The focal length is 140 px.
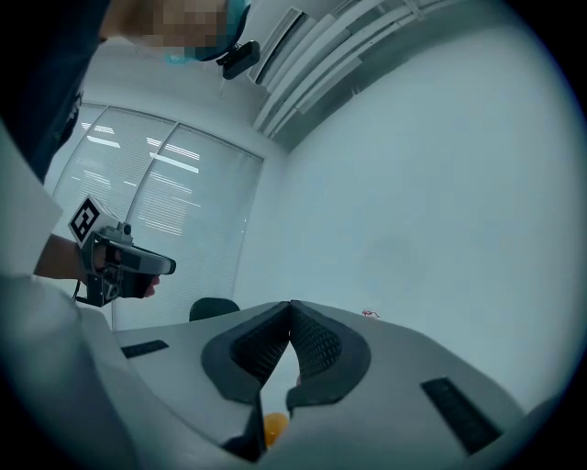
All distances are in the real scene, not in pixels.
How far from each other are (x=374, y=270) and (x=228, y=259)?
124.8 centimetres

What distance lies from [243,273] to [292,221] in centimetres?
71.6

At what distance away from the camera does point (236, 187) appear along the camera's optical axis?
4.702 feet

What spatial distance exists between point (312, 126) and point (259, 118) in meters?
0.70

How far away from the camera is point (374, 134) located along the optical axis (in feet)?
2.35

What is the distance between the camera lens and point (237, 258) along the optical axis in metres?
1.34

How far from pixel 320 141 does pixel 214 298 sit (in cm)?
182.1

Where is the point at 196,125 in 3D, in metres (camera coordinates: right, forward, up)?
(-1.144, 1.191, 1.265)

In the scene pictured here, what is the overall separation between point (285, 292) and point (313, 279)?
311mm

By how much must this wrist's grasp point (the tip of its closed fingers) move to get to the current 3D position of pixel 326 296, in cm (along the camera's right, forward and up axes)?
(18.6, 61.2, -30.0)

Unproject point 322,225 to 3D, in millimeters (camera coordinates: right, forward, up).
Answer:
(190, 907, 47)

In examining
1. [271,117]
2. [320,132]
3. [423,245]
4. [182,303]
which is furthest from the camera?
[271,117]

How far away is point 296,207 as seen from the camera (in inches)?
49.00

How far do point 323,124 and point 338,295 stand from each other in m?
1.66

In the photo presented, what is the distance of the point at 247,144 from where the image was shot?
1548 mm

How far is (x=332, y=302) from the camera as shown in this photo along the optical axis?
67.1 cm

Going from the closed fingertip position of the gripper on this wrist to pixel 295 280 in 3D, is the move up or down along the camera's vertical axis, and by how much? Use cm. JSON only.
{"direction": "down", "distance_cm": 29.2}

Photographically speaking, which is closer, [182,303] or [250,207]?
[182,303]

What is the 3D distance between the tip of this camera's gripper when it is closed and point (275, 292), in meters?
1.13

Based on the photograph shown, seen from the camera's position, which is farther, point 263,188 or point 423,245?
point 263,188

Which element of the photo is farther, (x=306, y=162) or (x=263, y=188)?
(x=263, y=188)

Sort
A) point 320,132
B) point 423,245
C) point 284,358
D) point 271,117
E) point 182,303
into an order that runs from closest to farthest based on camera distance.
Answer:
point 423,245
point 284,358
point 182,303
point 320,132
point 271,117

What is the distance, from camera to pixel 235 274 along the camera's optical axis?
1.30 metres

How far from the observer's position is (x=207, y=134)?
128.1 cm

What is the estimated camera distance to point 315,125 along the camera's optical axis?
4.733 ft

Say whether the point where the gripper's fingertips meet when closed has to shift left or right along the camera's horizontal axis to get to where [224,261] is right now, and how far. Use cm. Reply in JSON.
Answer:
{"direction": "left", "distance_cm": 67.5}

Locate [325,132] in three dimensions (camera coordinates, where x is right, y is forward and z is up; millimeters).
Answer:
(320, 1221, 1019)
